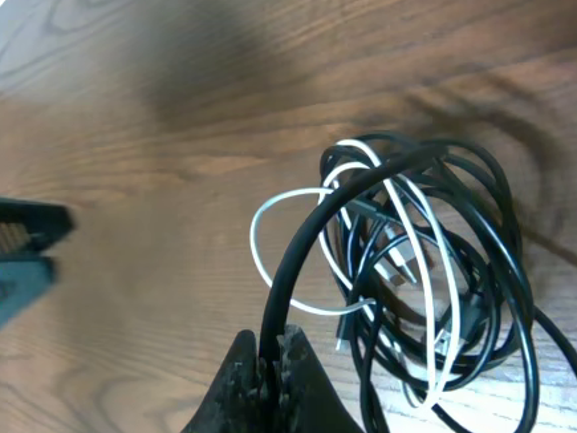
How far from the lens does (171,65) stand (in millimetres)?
393

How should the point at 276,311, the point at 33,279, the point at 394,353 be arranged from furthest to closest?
1. the point at 394,353
2. the point at 33,279
3. the point at 276,311

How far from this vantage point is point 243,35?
342mm

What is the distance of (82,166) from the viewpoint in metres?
0.49

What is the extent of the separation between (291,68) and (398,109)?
91 millimetres

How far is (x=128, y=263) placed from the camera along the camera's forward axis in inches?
17.02

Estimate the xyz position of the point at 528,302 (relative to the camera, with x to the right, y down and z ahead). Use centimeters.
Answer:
(10.3, 3.7, 19.2)

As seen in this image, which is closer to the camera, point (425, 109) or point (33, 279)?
point (33, 279)

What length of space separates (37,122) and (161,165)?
0.911 feet

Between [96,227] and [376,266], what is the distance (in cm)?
33.9

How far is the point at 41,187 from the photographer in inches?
21.55

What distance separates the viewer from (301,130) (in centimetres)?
30.9

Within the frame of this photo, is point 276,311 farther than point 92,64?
No

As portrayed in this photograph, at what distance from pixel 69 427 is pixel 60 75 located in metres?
0.43

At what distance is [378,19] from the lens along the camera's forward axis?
0.28 meters

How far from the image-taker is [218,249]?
1.175 feet

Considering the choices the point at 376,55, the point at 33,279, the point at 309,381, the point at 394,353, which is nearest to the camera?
the point at 309,381

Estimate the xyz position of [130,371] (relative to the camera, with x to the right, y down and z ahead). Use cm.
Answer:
(-16.2, 15.9, 43.1)

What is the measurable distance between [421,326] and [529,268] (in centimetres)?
6.6

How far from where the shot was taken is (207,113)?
1.200 feet

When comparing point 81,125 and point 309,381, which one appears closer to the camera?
point 309,381

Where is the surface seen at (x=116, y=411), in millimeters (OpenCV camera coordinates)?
(-184, 207, 446)

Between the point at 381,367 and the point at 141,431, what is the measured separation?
0.28 metres
